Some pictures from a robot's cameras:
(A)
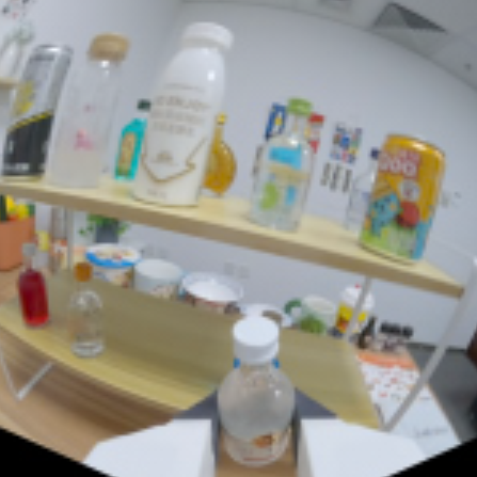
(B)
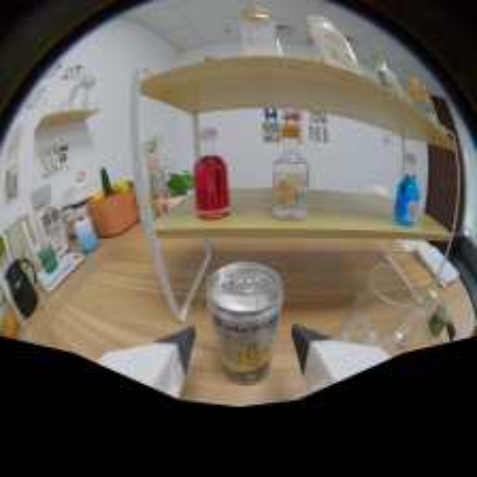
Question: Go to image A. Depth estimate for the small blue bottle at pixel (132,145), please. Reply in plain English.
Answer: Relative to the camera, the small blue bottle at pixel (132,145) sits at a depth of 0.293 m.

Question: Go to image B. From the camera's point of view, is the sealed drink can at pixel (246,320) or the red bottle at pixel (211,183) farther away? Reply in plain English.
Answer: Out of the red bottle at pixel (211,183) and the sealed drink can at pixel (246,320), the one further from the camera is the red bottle.

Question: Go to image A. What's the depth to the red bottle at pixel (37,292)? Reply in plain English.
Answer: Relative to the camera, the red bottle at pixel (37,292) sits at a depth of 0.243 m.

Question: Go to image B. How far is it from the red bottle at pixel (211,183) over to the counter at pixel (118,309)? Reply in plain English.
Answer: The distance of the red bottle at pixel (211,183) from the counter at pixel (118,309) is about 0.284 m.

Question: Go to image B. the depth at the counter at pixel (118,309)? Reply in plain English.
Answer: The counter at pixel (118,309) appears at a camera distance of 0.272 m.

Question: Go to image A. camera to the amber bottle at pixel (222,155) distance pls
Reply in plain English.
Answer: Seen from the camera, the amber bottle at pixel (222,155) lies at a depth of 0.290 m.

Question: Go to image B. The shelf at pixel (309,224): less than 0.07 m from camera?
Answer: no

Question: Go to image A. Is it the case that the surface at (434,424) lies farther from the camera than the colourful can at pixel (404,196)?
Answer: yes

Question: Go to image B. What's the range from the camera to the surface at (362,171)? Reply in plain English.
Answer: Relative to the camera, the surface at (362,171) sits at a depth of 1.673 m.

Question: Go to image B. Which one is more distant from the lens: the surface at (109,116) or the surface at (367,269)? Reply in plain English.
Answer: Of the surface at (109,116) and the surface at (367,269), the one with the larger depth is the surface at (109,116).

